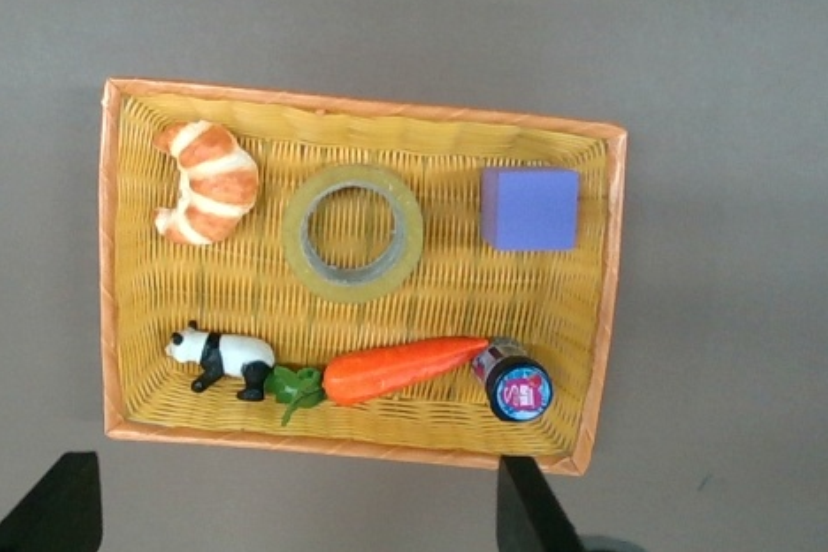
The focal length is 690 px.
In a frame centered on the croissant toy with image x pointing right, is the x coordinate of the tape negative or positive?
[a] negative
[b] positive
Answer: [b]
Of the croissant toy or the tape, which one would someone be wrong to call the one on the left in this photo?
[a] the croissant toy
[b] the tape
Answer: [b]
